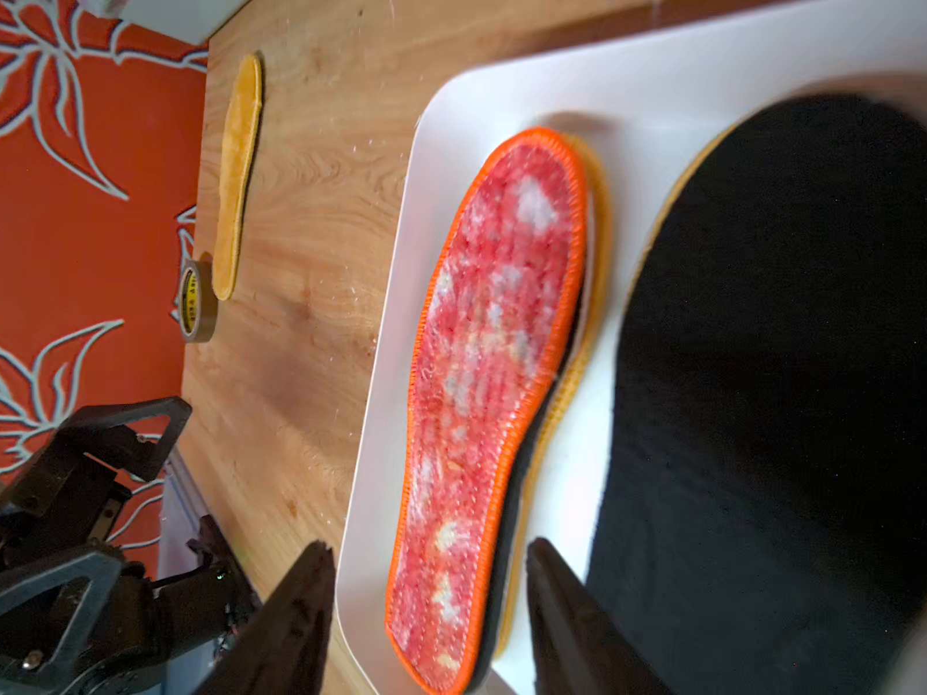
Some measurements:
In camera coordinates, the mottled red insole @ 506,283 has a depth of 16.3 cm.
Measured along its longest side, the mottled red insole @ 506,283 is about 24.3 cm.
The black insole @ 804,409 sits 10.1 cm from the camera.
